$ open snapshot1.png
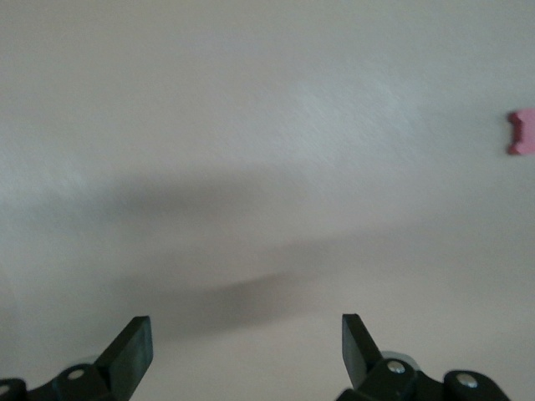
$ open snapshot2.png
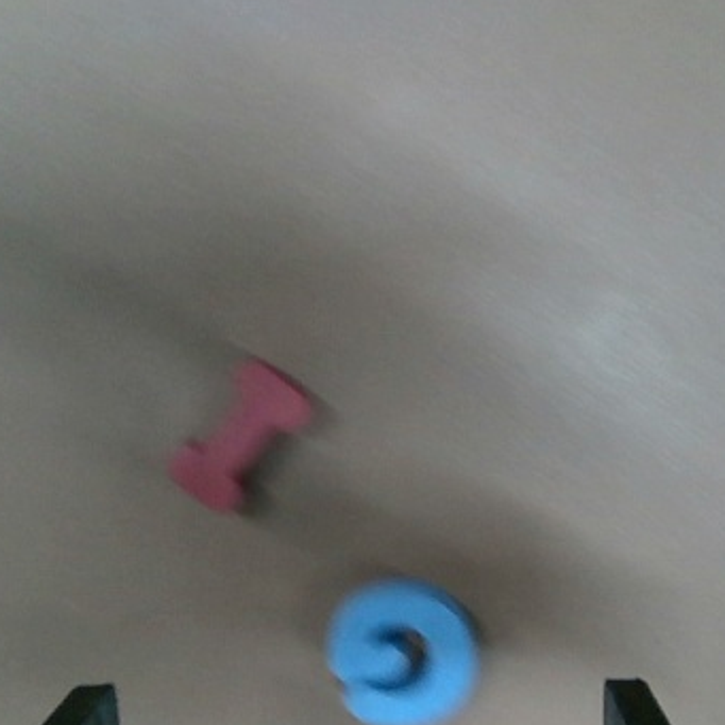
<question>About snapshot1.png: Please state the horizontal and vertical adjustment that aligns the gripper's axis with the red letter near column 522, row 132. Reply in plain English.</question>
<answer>In the wrist camera view, aligning the jaws with the red letter near column 522, row 132 takes a move of 0.195 m right and 0.101 m up.</answer>
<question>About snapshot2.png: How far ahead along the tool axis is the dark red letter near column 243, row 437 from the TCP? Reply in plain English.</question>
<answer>Only counting the approach direction, the dark red letter near column 243, row 437 is forward of the fingertip plane by 0.019 m.</answer>
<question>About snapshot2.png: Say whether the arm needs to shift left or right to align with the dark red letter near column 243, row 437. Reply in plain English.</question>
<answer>The side of the gripper that the dark red letter near column 243, row 437 is on is the left.</answer>
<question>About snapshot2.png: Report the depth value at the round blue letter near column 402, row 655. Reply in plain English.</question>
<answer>The photo places the round blue letter near column 402, row 655 at a depth of 0.186 m.</answer>
